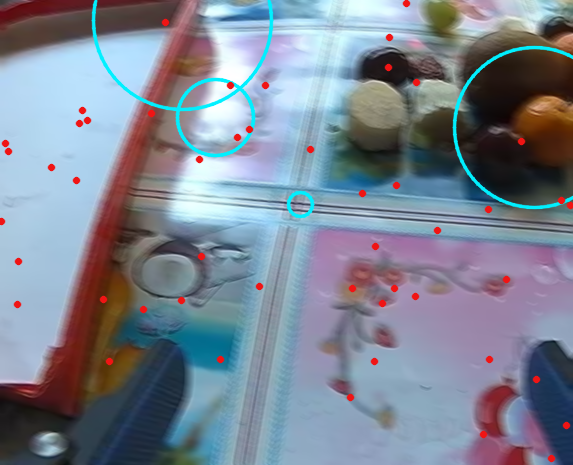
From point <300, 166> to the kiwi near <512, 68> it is 118 millimetres.
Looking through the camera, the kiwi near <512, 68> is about 212 millimetres away.
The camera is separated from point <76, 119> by 268 millimetres.
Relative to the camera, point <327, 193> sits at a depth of 222 millimetres.
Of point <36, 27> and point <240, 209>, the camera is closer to point <240, 209>.
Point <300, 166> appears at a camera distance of 232 millimetres.
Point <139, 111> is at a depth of 221 millimetres.
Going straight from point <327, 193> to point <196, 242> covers 64 millimetres.
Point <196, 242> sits 212 millimetres from the camera.
